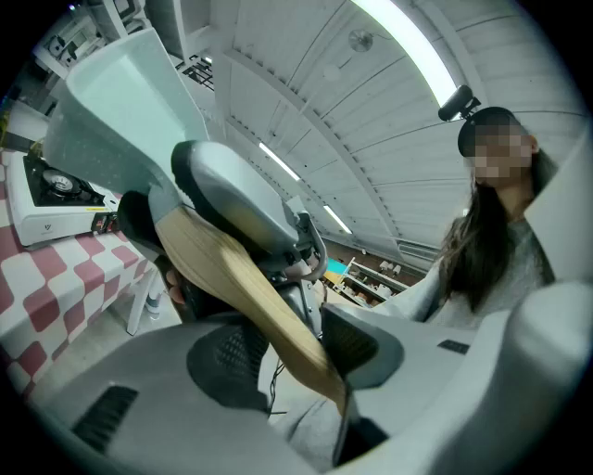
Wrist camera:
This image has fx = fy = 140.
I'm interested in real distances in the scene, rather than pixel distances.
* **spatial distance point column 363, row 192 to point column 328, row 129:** 1.36 metres
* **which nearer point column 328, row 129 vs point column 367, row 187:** Point column 328, row 129
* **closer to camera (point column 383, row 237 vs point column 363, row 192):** Point column 363, row 192
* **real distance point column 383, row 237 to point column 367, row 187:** 1.93 metres
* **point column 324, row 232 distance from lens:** 5.37 metres
